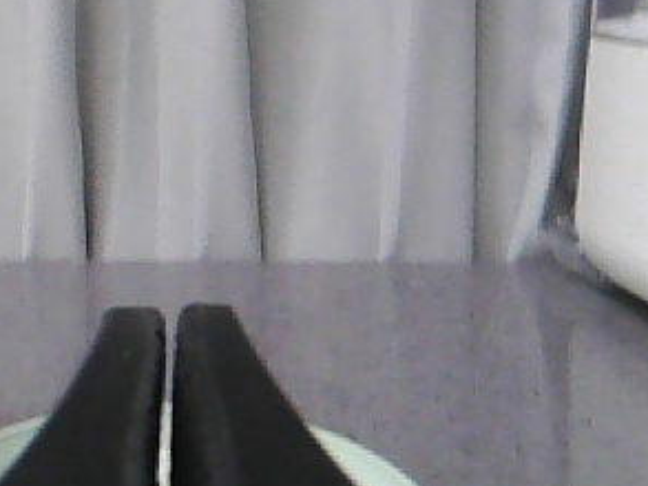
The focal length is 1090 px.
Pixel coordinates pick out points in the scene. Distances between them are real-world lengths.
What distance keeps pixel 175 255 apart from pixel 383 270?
0.15 m

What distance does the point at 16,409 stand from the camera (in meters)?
0.53

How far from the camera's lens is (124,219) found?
804 mm

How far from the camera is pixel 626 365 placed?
639 millimetres

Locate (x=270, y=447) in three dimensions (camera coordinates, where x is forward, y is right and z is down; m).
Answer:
(0.090, -0.004, 0.016)

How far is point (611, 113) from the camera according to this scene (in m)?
0.70

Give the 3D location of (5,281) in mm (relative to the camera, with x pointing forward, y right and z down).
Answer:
(741, -217, 28)

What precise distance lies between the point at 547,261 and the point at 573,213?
0.05 metres

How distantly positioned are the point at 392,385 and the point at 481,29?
0.31 m

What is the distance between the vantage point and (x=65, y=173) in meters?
0.78

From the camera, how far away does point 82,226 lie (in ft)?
2.61

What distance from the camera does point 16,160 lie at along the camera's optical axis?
2.557ft

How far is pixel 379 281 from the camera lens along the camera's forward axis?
77.0 centimetres

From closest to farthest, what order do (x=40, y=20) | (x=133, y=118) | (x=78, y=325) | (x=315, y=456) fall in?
(x=315, y=456) → (x=78, y=325) → (x=40, y=20) → (x=133, y=118)

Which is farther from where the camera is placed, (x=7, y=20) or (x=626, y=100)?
(x=7, y=20)

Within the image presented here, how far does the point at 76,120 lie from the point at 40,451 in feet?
2.32

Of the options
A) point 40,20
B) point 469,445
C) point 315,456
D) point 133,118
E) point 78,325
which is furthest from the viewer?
point 133,118

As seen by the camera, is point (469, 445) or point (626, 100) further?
point (626, 100)

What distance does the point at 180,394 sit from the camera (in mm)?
101

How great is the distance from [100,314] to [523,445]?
0.28 meters

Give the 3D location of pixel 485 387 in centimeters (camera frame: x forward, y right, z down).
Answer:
(59.9, 8.2, 7.3)

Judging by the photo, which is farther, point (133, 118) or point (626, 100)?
point (133, 118)

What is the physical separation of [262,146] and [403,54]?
0.12m
